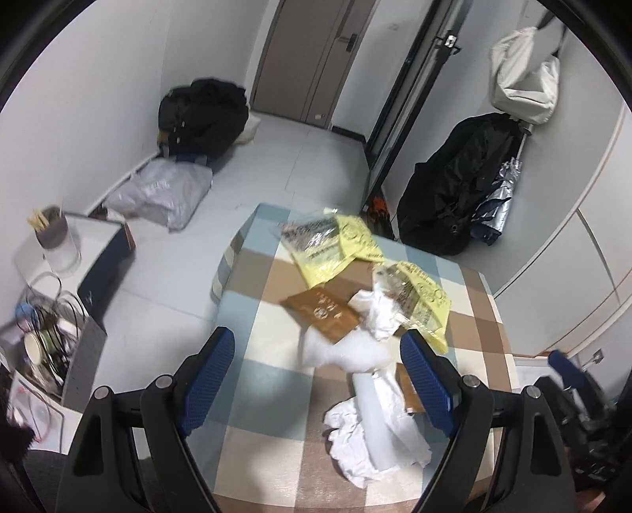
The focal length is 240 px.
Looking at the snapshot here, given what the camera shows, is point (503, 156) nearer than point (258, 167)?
Yes

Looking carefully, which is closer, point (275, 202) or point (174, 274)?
point (174, 274)

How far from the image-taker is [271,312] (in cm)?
23.0

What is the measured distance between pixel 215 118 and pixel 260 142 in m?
0.723

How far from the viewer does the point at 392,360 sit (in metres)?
0.236

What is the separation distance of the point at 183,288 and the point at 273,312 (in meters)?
0.557

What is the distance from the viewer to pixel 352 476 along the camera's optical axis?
14.4 centimetres

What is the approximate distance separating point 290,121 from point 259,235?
220.8cm

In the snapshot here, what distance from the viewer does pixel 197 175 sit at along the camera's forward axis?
86.4cm

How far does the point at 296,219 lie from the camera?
32.3cm

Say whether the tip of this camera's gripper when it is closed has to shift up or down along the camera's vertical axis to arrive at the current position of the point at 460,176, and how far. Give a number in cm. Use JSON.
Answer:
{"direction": "up", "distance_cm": 24.2}

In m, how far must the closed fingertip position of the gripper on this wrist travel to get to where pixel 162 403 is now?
0.089

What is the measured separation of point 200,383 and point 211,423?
11.6 centimetres

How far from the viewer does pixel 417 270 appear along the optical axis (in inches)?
12.57

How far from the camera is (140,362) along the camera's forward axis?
0.476 meters

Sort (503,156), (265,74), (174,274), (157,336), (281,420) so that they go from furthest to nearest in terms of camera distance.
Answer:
(265,74) → (174,274) → (157,336) → (503,156) → (281,420)

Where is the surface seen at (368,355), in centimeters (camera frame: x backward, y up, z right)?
(-20.9, -7.9, 4.9)

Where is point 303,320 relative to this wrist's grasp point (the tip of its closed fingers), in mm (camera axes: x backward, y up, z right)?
(-105, -16, -12)

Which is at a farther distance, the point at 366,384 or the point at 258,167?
the point at 258,167

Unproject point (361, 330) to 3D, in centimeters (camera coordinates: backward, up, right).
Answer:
(-22.7, -5.9, 4.4)

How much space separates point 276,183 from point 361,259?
3.230 ft

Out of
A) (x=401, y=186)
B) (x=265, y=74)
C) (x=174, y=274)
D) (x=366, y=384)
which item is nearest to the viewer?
(x=366, y=384)

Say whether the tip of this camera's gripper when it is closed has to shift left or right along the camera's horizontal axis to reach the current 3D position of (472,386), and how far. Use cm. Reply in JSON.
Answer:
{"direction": "right", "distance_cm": 5.4}

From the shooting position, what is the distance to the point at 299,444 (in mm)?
158

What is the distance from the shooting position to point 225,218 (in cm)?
90.4

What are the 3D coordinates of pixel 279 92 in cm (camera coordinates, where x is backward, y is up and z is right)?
(-187.5, 170.2, -34.0)

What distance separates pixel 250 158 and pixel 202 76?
2.188 ft
